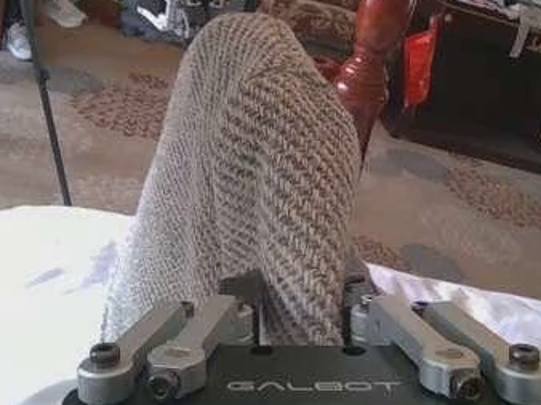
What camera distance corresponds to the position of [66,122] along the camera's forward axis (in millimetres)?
2531

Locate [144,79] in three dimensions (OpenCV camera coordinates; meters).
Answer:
(-0.661, -0.650, 3.253)

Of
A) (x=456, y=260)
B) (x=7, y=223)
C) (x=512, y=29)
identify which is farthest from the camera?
(x=512, y=29)

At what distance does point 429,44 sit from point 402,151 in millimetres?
583

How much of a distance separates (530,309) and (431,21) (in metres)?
2.637

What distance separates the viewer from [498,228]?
2819 mm

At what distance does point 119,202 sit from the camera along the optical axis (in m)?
2.105

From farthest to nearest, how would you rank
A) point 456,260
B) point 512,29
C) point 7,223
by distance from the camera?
point 512,29 > point 456,260 > point 7,223

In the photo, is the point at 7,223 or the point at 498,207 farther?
the point at 498,207

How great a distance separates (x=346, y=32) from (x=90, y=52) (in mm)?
1628

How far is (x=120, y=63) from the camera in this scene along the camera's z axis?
11.033ft

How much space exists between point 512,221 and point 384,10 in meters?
2.299

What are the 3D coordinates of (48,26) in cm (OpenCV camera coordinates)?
(-130.0, -103.3, 358.1)

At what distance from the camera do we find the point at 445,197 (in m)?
2.974

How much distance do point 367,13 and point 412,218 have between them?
1.834m

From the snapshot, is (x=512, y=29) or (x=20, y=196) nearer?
(x=20, y=196)

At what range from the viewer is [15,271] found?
0.691 m

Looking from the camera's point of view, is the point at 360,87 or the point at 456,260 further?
the point at 456,260

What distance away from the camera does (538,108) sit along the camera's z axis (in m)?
3.925

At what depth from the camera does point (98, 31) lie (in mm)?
3773

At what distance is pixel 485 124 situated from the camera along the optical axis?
3.958m

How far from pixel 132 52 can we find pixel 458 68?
1.938 m

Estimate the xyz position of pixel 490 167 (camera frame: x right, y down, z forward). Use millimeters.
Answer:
(1250, -203, 3574)
